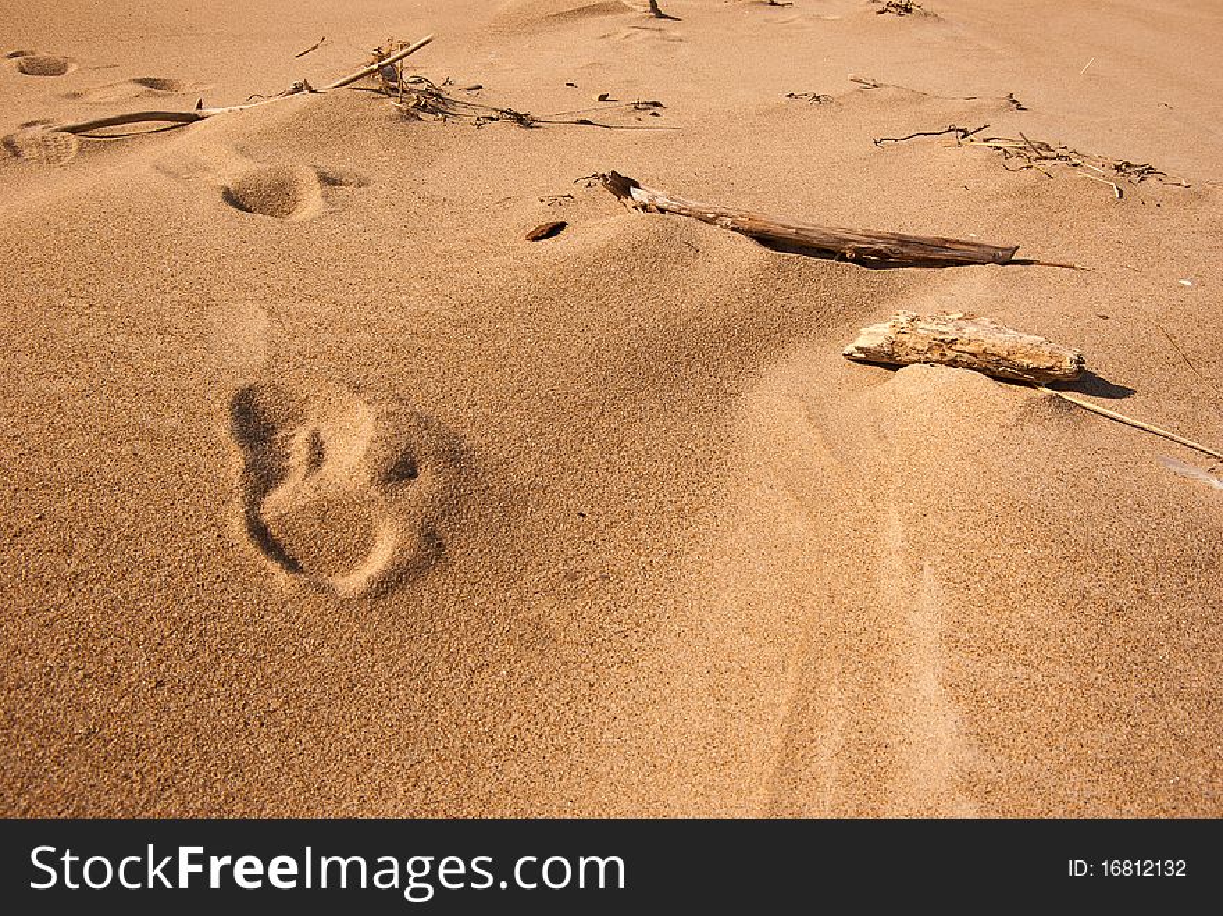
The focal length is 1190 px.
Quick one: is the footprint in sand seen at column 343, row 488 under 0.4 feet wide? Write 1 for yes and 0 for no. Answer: 0
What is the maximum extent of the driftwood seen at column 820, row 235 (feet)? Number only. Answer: 1.7
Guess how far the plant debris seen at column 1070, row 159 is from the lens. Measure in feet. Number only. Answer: 5.1
